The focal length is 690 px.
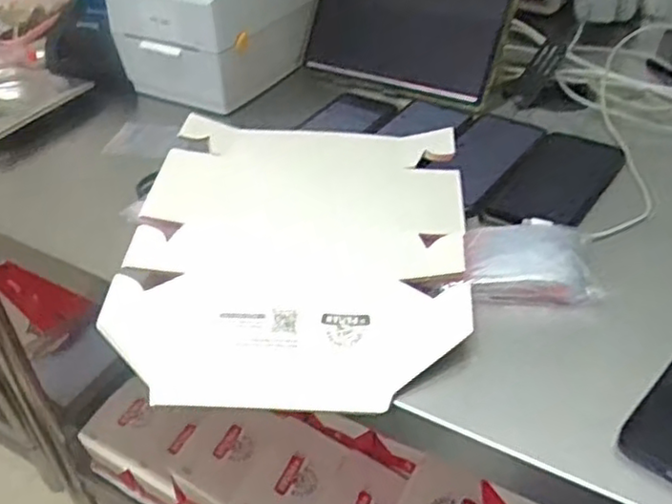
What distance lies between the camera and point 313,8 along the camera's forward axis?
2.814 feet

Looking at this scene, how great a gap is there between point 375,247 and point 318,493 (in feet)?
1.681

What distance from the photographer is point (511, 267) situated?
0.549 m

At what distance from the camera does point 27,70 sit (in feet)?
2.903

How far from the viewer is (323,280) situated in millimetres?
559

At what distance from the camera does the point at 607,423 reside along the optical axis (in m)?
0.459

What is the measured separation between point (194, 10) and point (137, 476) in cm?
73.1

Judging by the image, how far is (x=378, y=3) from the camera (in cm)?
83.4

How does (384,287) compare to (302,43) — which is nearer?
(384,287)

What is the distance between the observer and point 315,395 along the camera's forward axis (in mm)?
489

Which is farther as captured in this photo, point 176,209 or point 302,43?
point 302,43

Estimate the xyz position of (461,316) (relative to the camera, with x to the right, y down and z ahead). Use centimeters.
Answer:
(9.1, 4.7, 50.4)

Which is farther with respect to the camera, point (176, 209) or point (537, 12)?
point (537, 12)

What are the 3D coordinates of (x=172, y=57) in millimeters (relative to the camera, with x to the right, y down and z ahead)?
(-188, -223, 782)

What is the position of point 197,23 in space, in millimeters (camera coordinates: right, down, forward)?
(-150, -247, 738)

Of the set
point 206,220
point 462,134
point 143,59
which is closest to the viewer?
point 206,220

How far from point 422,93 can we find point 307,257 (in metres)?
0.332

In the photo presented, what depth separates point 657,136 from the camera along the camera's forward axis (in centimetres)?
77.5

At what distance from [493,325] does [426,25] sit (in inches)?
16.62

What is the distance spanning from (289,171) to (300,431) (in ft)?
1.548

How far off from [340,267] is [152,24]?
0.390m

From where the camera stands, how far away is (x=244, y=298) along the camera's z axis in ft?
1.789

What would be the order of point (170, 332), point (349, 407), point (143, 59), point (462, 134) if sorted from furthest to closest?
point (143, 59), point (462, 134), point (170, 332), point (349, 407)
